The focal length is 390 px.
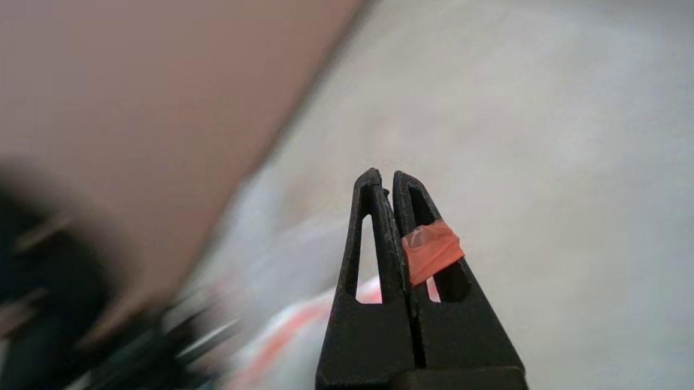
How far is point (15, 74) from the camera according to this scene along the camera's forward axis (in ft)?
1.710

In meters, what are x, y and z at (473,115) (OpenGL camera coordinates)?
(0.305, 0.193, -0.931)

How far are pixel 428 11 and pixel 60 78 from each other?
90.2cm

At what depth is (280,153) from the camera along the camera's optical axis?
3.353ft

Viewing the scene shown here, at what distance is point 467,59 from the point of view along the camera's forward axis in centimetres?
99.8

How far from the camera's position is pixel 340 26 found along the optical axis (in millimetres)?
1090

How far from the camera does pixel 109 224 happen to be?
71.6 cm

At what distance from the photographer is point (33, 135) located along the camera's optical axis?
56.5 centimetres

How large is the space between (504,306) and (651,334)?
25.0 cm

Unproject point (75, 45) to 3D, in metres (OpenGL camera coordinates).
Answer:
(-0.391, 0.216, -0.566)

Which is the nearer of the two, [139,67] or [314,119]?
[139,67]

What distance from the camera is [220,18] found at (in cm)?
75.9

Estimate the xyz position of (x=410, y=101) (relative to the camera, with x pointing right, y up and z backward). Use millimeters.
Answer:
(160, 240, -993)

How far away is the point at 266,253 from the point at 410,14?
778mm

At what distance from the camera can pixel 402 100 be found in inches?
39.42

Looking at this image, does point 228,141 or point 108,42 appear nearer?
point 108,42

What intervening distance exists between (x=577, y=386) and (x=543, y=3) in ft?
2.931

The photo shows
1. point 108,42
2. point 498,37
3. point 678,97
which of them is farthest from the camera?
point 498,37

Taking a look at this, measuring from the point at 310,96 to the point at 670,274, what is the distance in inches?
35.72

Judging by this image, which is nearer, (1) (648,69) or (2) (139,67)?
(2) (139,67)

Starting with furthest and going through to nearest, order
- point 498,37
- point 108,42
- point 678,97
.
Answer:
1. point 498,37
2. point 678,97
3. point 108,42

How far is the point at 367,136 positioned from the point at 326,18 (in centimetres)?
34.2

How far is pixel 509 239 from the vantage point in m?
0.796
